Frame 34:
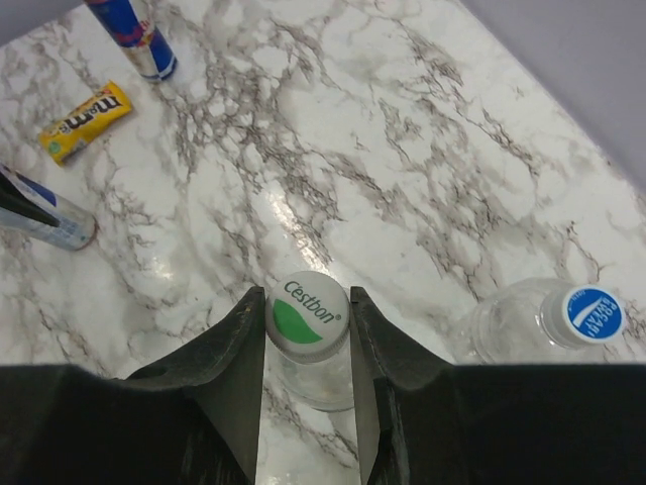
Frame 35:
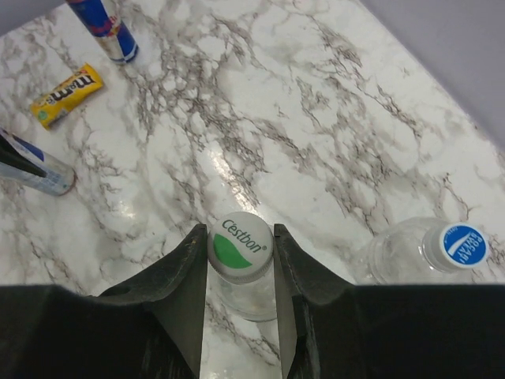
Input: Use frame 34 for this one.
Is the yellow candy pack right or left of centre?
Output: left
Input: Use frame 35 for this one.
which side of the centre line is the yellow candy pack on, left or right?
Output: left
